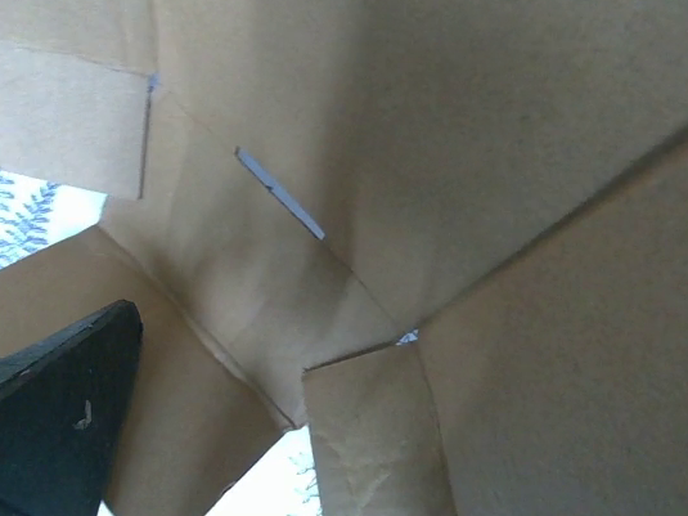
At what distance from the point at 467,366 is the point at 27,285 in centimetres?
11.9

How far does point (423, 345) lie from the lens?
124 mm

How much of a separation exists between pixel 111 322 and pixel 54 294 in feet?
0.125

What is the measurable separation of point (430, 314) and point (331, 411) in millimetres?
32

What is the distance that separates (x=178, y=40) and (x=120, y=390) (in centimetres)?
8.3

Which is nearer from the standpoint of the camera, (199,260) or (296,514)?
(199,260)

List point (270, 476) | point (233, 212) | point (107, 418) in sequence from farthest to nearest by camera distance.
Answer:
point (270, 476), point (233, 212), point (107, 418)

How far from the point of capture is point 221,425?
0.146 m

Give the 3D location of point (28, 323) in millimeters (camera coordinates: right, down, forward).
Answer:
(-83, 17, 140)

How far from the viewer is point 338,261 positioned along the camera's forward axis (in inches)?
5.27

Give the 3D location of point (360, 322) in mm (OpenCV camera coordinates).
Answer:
(4, 16, 137)

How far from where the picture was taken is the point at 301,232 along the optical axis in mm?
136

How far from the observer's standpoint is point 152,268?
0.163 m

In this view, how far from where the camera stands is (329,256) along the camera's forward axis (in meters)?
0.135

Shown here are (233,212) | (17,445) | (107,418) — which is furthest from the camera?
(233,212)

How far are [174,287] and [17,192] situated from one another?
0.062 m

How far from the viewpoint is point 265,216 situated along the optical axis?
0.456 ft

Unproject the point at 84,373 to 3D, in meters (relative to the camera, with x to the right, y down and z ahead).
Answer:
(-0.052, 0.023, 0.109)

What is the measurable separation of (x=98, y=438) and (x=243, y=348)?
0.047 meters

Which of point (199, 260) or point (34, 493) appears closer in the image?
point (34, 493)

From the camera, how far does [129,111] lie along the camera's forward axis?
14.3 cm

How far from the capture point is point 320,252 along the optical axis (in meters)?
0.136
